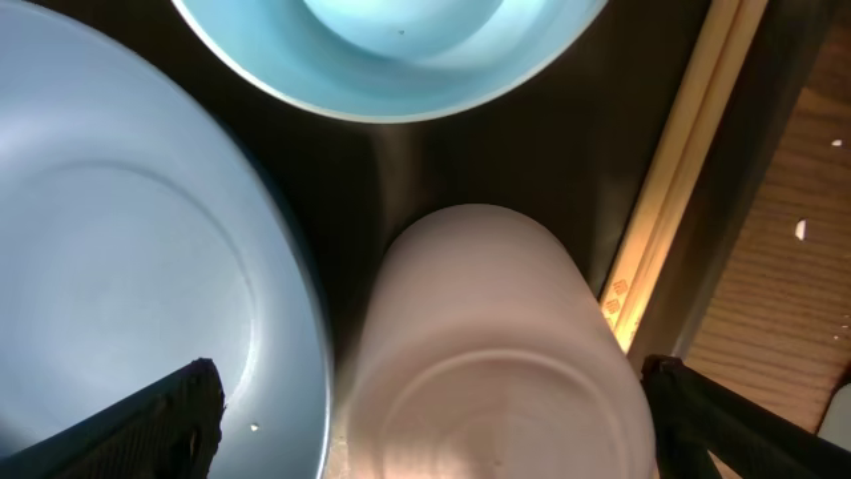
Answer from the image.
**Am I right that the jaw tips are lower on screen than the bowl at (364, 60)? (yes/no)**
Yes.

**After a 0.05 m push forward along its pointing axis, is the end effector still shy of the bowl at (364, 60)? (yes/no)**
yes

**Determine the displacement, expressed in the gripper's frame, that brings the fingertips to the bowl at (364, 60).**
20 mm to the left, 65 mm up and 87 mm forward.

